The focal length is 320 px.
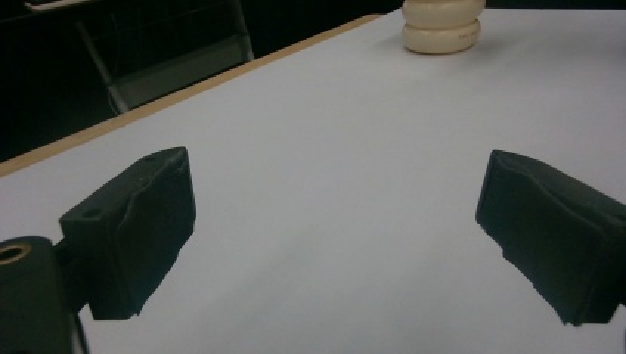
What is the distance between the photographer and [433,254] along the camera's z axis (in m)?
0.18

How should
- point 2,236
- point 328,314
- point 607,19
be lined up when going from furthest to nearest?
point 607,19 > point 2,236 > point 328,314

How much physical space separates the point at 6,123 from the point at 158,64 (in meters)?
0.77

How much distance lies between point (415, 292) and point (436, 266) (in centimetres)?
2.1

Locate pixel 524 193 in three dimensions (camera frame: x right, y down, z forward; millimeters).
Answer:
(49, 4, 74)

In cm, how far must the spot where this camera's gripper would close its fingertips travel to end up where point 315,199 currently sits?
12.4

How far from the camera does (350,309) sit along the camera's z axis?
6.46 inches

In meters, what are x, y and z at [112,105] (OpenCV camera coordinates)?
(-0.968, -0.348, 1.539)

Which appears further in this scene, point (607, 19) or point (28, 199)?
point (607, 19)

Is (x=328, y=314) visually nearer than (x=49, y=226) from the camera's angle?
Yes

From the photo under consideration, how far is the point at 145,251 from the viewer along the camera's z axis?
7.2cm

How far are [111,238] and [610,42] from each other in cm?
55.0

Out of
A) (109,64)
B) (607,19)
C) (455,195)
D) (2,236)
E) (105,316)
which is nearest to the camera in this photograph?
(105,316)

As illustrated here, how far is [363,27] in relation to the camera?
612 mm

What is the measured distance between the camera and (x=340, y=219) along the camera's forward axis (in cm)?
21.6

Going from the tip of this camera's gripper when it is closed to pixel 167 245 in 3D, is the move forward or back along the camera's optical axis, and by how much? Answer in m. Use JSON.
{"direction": "back", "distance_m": 0.031}

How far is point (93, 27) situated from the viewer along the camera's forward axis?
4.689ft

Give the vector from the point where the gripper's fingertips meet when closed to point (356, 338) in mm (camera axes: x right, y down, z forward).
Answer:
(11, 75, 40)

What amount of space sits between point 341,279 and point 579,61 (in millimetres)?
389

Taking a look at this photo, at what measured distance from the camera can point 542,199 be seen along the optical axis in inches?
2.72

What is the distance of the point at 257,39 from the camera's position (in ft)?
6.51

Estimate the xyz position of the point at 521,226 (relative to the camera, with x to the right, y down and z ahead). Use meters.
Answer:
(0.050, 0.012, 0.076)

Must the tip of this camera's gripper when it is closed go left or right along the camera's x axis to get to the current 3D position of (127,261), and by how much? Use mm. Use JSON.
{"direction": "left", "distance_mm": 49}

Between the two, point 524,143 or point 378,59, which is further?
point 378,59

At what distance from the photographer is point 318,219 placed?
21.9 centimetres

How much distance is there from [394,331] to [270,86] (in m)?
0.35

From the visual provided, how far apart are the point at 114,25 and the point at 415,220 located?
5.802 ft
